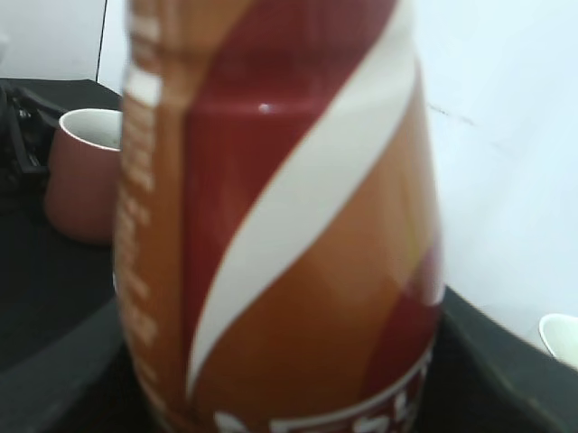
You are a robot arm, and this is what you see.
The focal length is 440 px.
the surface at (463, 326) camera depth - 78 mm
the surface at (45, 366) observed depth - 67 mm
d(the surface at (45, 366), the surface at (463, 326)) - 68 mm
